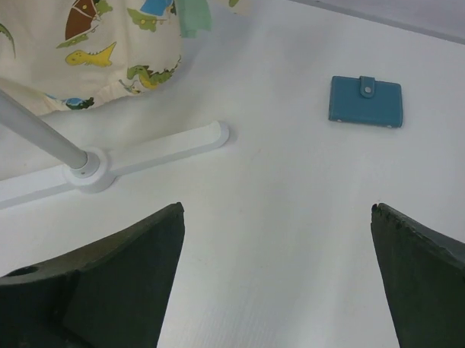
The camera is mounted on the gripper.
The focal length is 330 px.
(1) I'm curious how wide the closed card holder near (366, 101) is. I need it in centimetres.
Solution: About 10.5 centimetres, judging by the image.
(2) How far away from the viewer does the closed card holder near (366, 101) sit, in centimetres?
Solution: About 47.7 centimetres from the camera.
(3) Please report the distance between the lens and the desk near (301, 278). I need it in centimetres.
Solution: Somewhere near 39.4 centimetres.
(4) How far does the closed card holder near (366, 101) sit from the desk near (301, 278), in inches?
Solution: They're about 10.4 inches apart.
